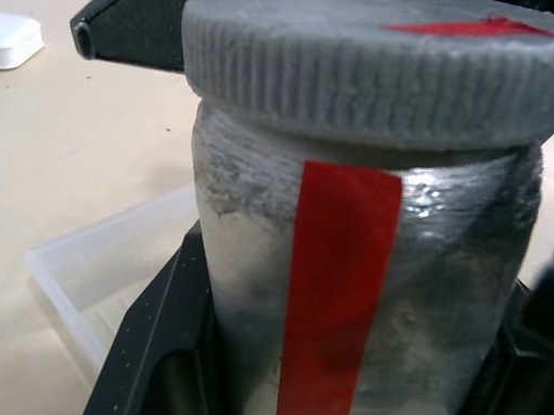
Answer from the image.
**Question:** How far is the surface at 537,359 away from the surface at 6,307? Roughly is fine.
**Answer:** Around 21 cm.

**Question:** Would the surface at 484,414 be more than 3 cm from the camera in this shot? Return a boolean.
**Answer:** True

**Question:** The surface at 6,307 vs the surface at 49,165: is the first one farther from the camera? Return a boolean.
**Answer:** False

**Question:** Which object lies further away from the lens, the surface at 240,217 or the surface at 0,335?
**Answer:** The surface at 0,335.

